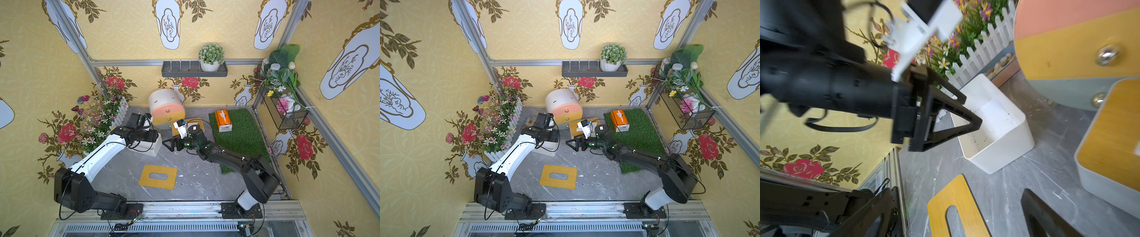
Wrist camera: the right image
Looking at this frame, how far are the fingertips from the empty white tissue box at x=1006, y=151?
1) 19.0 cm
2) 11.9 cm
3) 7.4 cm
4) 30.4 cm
1) 19.0 cm
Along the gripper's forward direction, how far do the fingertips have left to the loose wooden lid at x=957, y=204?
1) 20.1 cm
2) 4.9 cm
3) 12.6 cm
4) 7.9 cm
3) 12.6 cm
